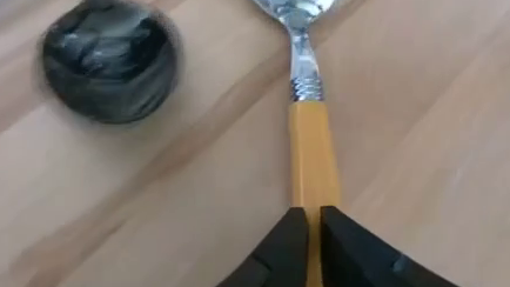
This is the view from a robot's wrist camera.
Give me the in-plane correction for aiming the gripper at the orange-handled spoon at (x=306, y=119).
That's 0.1 cm to the left and 2.8 cm up.

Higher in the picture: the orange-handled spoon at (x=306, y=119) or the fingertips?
In the picture, the orange-handled spoon at (x=306, y=119) appears higher than the fingertips.

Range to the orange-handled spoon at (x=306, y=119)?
About 10.4 cm.

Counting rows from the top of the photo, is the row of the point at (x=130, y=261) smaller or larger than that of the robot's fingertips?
The row number is larger for the point at (x=130, y=261).

